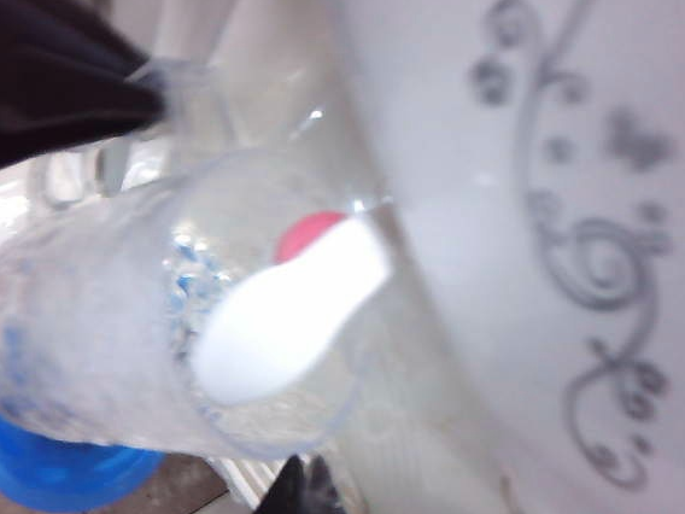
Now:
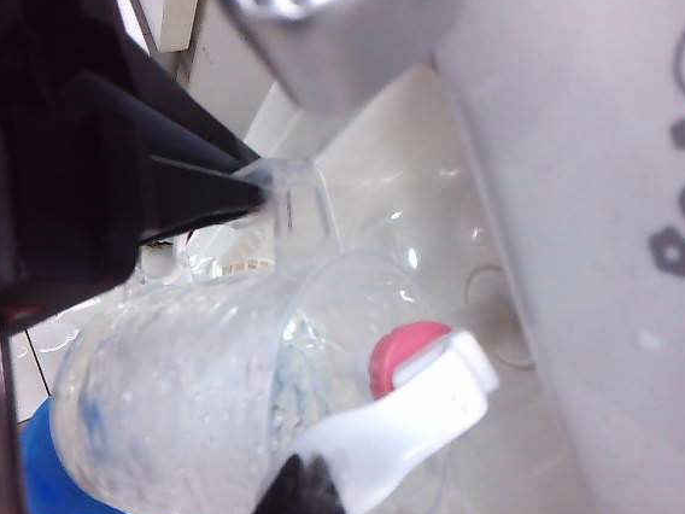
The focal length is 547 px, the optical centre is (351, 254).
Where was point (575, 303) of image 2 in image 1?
[426, 158]
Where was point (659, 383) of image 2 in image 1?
[495, 219]
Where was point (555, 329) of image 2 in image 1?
[414, 190]
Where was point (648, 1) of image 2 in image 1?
out of view
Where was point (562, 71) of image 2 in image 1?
out of view
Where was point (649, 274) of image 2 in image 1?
[475, 111]
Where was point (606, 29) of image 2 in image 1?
out of view
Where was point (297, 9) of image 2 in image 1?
out of view
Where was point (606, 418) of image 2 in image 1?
[461, 268]
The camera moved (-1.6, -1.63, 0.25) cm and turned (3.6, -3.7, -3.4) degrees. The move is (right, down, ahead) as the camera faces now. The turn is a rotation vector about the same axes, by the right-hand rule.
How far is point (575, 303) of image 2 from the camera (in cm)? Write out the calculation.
Same point in image 1: (426, 158)
Lens distortion: small
Corrected for the turn = (426, 158) rotated by (-3.6, 3.7, 3.4) degrees = (466, 198)
Shift in x = 466 - 575 = -109 px
Pixels from centre = 466 - 351 = 115 px
Depth = (focal length * move right - pixels from centre * move ahead) / shift = (547 * (-1.6) - 115 * 0.25) / (-109) = (-875.2 - 28.75) / (-109) = -903.95 / (-109) = 8.3 cm
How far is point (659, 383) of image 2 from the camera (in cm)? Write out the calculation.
Same point in image 1: (495, 219)
Lens distortion: small
Corrected for the turn = (495, 219) rotated by (-3.6, 3.7, 3.4) degrees = (534, 263)
Shift in x = 534 - 659 = -125 px
Pixels from centre = 534 - 351 = 183 px
Depth = (focal length * move right - pixels from centre * move ahead) / shift = (547 * (-1.6) - 183 * 0.25) / (-125) = (-875.2 - 45.75) / (-125) = -920.95 / (-125) = 7.4 cm
